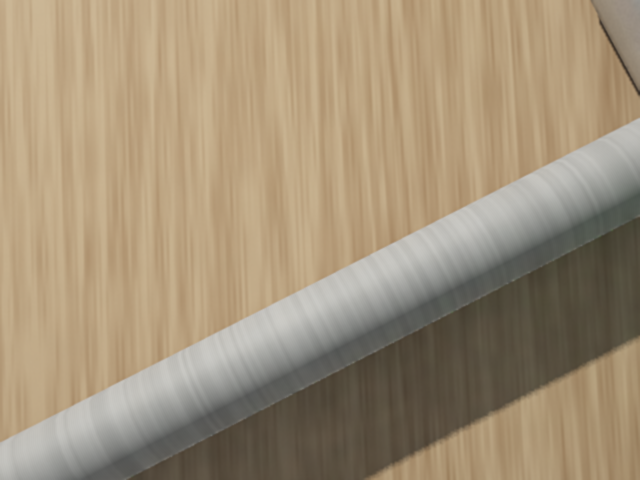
depth to the point at x=592, y=170 ... 23.1 centimeters.
the point at x=58, y=177 z-depth ... 25.4 centimeters.
3D dist the point at x=320, y=35 to the point at x=42, y=473 ... 14.8 centimeters.
the point at x=320, y=35 camera distance ... 25.8 centimeters.
the point at x=123, y=136 camera distance ... 25.5 centimeters.
the point at x=42, y=473 range from camera ... 22.3 centimeters.
depth of the point at x=434, y=373 ... 25.1 centimeters.
the point at x=323, y=140 distance from viewpoint ... 25.6 centimeters.
